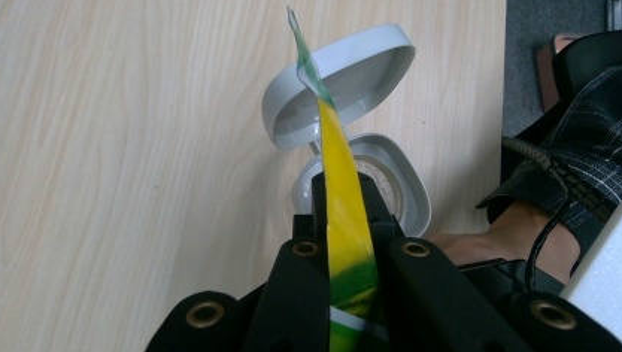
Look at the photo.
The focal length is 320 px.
Q: Please compute the straight-line distance between the point at column 396, row 190 and the white container at column 406, row 199.
A: 0.010 m
Q: Could you tell me how far apart the point at column 284, row 339 and the point at column 114, row 29 really are?
A: 0.349 m B: 0.091 m C: 0.178 m D: 0.046 m
A: A: 0.349 m
Q: How far back from the lens is the white container at column 406, row 199?
A: 0.094 m B: 0.203 m C: 0.439 m
A: B: 0.203 m
Q: How far away does the point at column 114, row 29 sit from the point where this was shot?
A: 0.189 m B: 0.300 m
A: B: 0.300 m
Q: What's the 3D distance the point at column 545, row 127 to the point at column 393, row 173?
A: 0.394 m B: 0.077 m C: 0.228 m D: 0.132 m
A: A: 0.394 m
